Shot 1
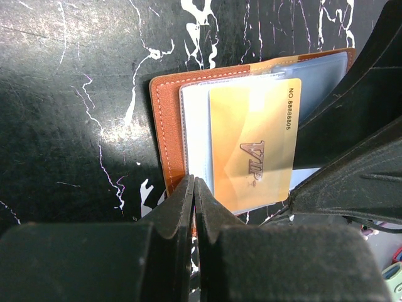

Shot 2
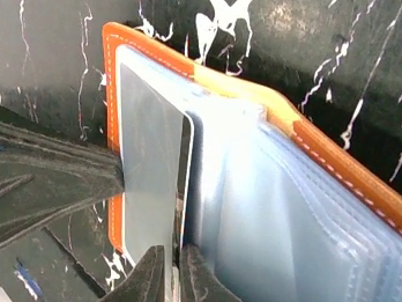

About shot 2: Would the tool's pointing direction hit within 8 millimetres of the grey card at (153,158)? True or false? False
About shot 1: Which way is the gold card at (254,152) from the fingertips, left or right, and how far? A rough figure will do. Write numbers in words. Thirty-eight millimetres right
